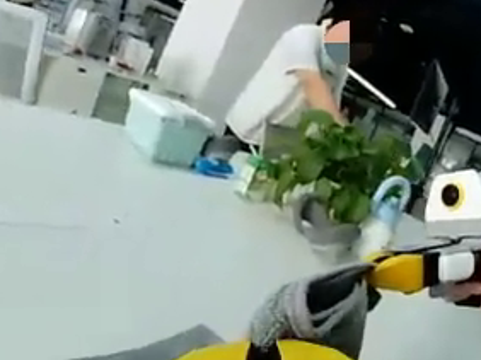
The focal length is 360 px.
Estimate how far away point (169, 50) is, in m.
3.837
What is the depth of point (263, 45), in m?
3.597
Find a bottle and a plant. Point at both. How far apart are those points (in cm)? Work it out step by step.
Bottle: at (388, 205), depth ≈ 80.7 cm
Plant: at (335, 161), depth ≈ 80.5 cm
Offset across the image ≈ 16.2 cm
Depth offset = 80.7 - 80.5 = 0.2 cm
Distance = sqrt(offset across the image^2 + depth offset^2) = sqrt(16.2^2 + 0.2^2) = 16.2 cm
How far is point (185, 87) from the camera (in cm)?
351.6
